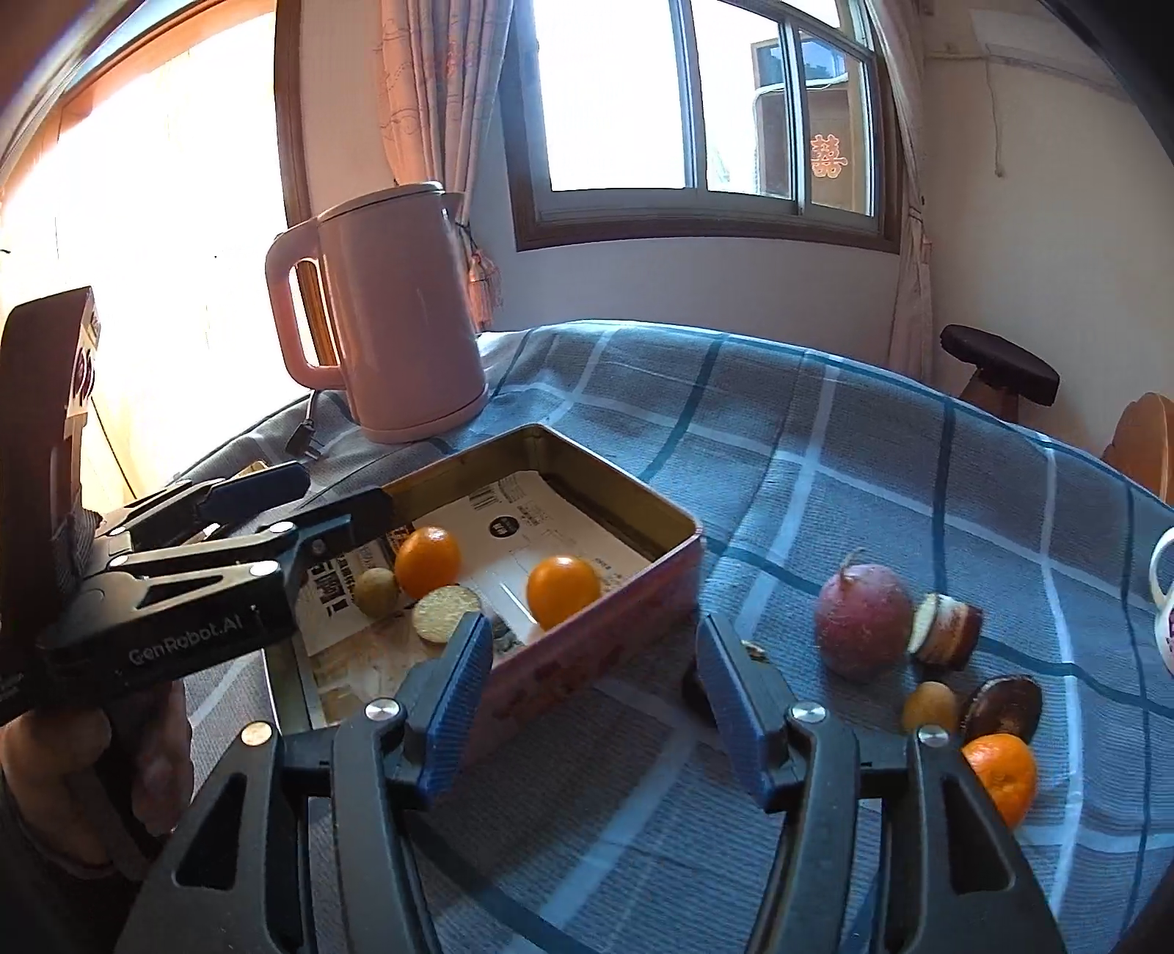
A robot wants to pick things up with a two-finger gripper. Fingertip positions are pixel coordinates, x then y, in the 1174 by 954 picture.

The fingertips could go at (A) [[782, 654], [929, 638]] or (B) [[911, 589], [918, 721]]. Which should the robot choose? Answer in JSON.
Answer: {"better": "A", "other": "slips"}

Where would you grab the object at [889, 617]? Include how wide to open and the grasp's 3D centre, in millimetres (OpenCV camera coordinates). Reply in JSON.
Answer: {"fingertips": [[793, 597], [917, 673]], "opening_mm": 72, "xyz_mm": [118, 58, 171]}

